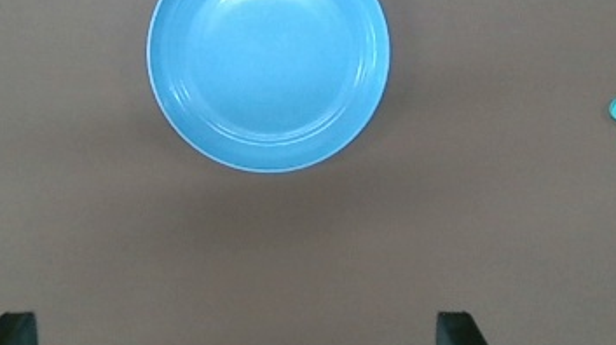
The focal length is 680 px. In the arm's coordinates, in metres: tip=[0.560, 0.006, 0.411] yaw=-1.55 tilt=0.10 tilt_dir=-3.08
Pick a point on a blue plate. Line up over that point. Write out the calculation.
Blue plate: pixel (269, 30)
Where the gripper would land: (266, 55)
Offset right in the picture ≈ 0.003 m
Offset up in the picture ≈ 0.021 m
Picture right, in the arm's axes = (cos(yaw), sin(yaw)) = (cos(-1.55), sin(-1.55)) = (0.021, -1.000)
Picture up, in the arm's axes = (-sin(yaw), cos(yaw)) = (1.000, 0.021)
Move = offset right · picture right + offset up · picture up = 0.003 · (0.021, -1.000) + 0.021 · (1.000, 0.021) = (0.021, -0.003) m
New position = tip + move = (0.560, 0.006) + (0.021, -0.003) = (0.581, 0.003) m
Length of the move = √(0.021² + (-0.003)²) = 0.021 m
Lined up before moving (within 0.02 m)? 0.021 ≥ 0.02, so no
